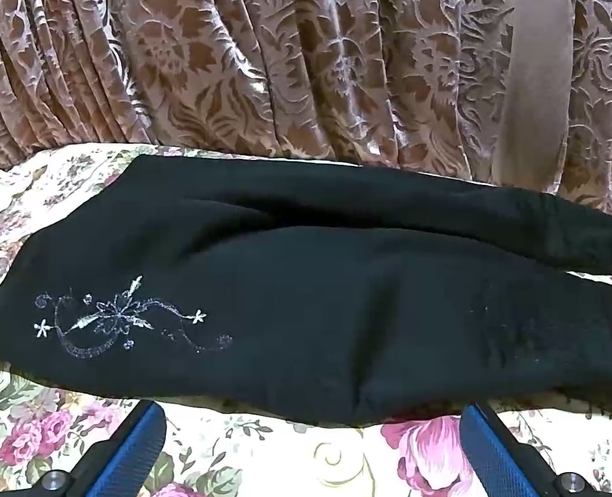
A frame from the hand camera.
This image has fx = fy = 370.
Input: Please give distance of pixel x=164, y=318 from pixel x=48, y=301. Measure in cm. Just the number.
Output: 9.8
Input: Please give distance of pixel x=96, y=33 from pixel x=135, y=467. Measure in cm. Just the number.
Output: 60.7
Input: Please give distance of pixel x=595, y=265 from pixel x=216, y=449. Measure in cm. Just the number.
Output: 44.5
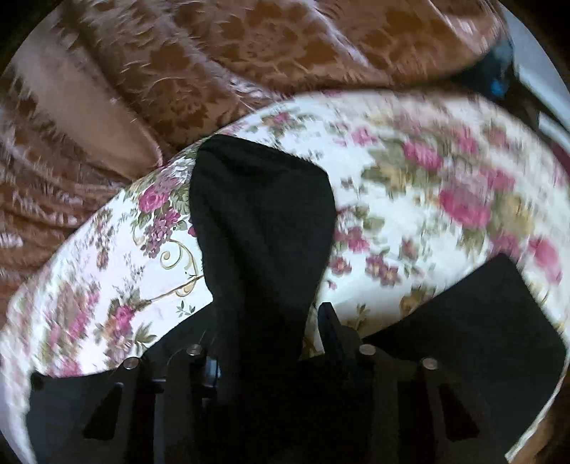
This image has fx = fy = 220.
Input: Please give distance of pixel x=322, y=292 from pixel x=176, y=285. Measure in cm. Just the number.
Output: 13.5
Input: Please give distance of pixel x=267, y=197 from pixel x=147, y=152. Measure in cm. Just the number.
Output: 24.3
Input: Please give distance of pixel x=321, y=136 from pixel x=361, y=281. Measure in cm. Just the number.
Output: 20.3
